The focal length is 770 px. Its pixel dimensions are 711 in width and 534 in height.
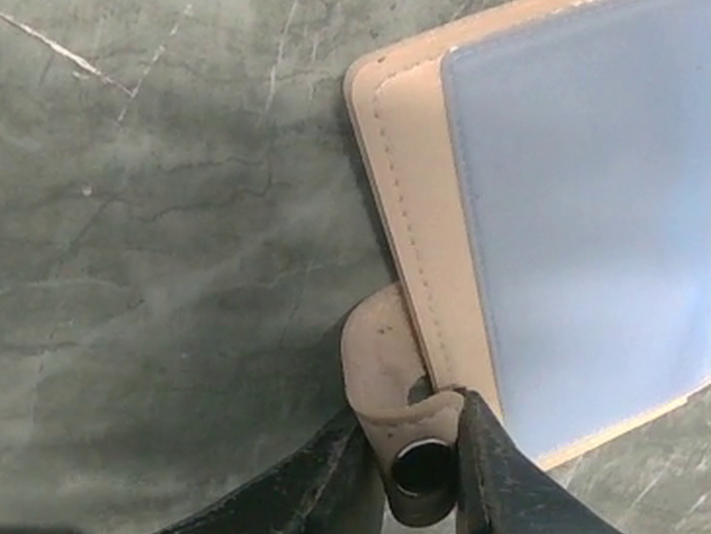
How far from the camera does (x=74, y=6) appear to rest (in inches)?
4.21

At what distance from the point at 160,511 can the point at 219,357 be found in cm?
3.4

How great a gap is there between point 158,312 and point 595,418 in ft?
0.316

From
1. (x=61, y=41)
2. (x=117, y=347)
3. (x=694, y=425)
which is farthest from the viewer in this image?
(x=694, y=425)

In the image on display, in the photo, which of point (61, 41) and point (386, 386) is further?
point (386, 386)

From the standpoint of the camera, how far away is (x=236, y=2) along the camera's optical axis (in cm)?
11.3

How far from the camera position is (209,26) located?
0.370ft

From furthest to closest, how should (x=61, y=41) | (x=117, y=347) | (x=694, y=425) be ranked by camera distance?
(x=694, y=425) > (x=117, y=347) > (x=61, y=41)

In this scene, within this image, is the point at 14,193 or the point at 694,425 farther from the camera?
the point at 694,425

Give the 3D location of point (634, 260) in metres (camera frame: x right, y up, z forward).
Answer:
(0.057, 0.001, 0.150)

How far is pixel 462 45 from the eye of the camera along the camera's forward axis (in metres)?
0.119

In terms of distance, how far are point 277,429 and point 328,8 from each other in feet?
0.249

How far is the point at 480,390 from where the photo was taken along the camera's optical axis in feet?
0.495

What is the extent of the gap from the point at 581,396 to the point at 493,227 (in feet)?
0.163

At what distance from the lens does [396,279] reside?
0.141 m

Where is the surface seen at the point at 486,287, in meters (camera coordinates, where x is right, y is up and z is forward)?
(0.024, -0.004, 0.141)

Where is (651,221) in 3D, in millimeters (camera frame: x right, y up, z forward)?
(59, 9, 148)

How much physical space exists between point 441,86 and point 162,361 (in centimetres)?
6.5

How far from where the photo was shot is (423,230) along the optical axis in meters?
0.131

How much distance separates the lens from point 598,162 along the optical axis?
13.8 centimetres

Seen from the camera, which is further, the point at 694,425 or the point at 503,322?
the point at 694,425

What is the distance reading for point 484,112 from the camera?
0.126 meters

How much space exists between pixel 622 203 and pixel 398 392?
0.056 metres
